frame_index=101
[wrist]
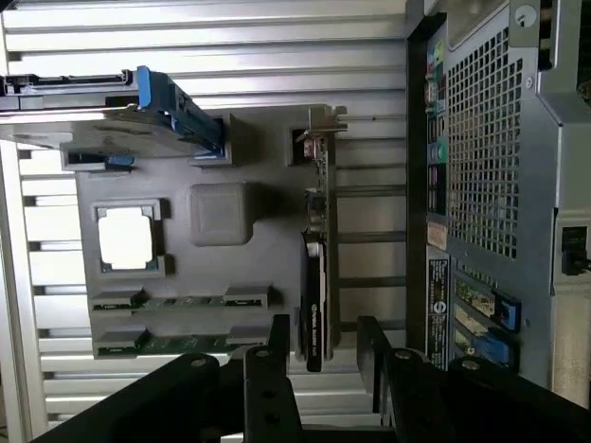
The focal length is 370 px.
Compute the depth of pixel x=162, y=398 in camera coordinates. 85 mm
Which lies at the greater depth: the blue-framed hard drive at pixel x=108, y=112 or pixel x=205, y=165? Pixel x=205, y=165
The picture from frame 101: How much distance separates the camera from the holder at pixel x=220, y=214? 171 mm
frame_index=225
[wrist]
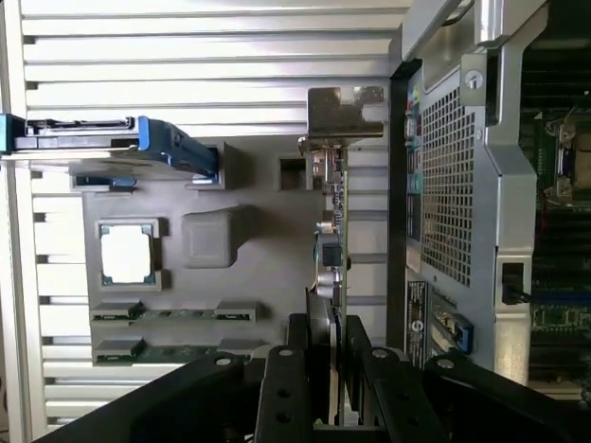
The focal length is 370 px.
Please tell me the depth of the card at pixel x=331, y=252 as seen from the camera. 149 mm
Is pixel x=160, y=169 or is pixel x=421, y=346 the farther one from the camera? Pixel x=421, y=346
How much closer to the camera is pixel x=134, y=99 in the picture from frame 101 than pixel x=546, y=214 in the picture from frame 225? 156 mm
